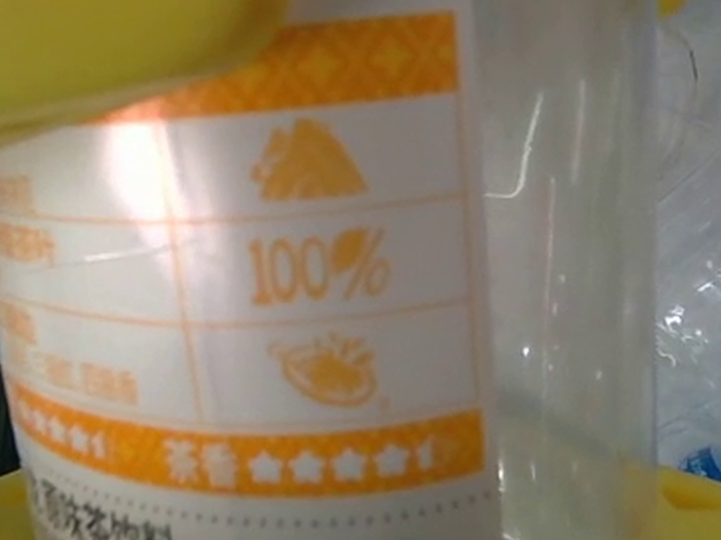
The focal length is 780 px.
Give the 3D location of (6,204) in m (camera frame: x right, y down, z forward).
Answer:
(-0.027, -0.005, 0.058)

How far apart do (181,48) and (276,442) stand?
0.100 feet

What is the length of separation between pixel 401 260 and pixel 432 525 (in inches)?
0.78

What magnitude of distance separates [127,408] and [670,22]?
27.1 centimetres

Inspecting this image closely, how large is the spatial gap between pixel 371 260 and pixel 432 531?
0.068ft

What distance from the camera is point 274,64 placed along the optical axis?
0.048 meters

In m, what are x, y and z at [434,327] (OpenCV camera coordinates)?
(0.005, 0.004, 0.055)

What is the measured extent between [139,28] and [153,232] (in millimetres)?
22

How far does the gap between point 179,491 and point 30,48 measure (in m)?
0.036

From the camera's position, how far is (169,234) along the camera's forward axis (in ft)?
0.171

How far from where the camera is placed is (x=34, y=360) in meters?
0.061

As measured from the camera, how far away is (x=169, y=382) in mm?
55

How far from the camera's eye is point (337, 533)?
5.7cm

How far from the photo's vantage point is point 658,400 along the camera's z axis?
9.59 inches

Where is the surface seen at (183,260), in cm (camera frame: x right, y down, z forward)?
(-1.2, -0.1, 5.2)

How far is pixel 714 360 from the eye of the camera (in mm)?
235

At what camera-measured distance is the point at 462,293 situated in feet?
0.183

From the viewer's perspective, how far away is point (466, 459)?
58 mm
